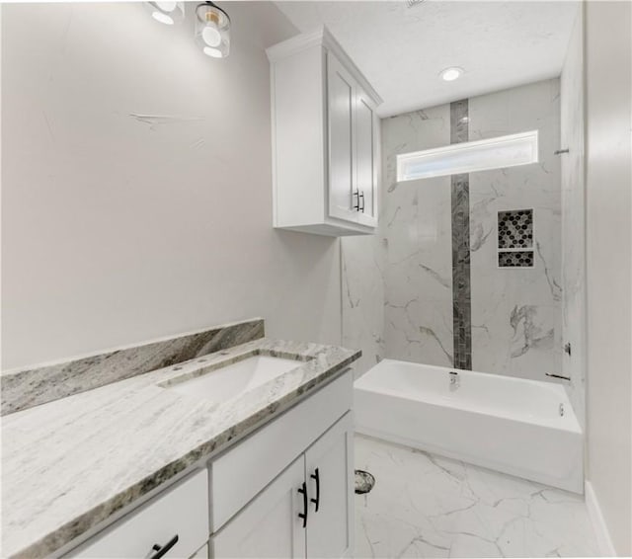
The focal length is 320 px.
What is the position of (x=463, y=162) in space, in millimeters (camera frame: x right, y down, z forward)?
(1289, -1022, 2811)

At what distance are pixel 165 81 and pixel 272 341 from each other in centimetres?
115

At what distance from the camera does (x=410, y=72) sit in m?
2.32

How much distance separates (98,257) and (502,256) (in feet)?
9.12

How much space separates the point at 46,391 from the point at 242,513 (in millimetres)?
614

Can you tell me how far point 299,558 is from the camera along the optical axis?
978mm

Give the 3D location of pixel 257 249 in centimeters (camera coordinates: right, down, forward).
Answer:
(-30, -15, 162)

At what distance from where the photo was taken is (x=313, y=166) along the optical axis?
5.17 ft

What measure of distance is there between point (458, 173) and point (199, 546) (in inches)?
118

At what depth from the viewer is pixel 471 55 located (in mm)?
2139

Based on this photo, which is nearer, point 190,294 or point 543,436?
point 190,294

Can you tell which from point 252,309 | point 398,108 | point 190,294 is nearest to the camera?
point 190,294

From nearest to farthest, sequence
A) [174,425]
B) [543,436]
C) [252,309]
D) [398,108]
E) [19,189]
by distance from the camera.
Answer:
[174,425] → [19,189] → [252,309] → [543,436] → [398,108]

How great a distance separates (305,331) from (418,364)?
149cm

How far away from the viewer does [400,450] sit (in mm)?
2232

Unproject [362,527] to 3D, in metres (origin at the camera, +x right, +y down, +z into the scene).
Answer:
(0.23, 1.23, 1.60)

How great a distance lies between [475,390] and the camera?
8.77ft

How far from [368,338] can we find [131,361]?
2.12m

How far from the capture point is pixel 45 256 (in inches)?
35.2

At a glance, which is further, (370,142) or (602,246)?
(370,142)

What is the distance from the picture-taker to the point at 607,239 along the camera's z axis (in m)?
1.33

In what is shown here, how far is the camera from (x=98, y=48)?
1009mm

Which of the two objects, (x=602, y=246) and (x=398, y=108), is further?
(x=398, y=108)
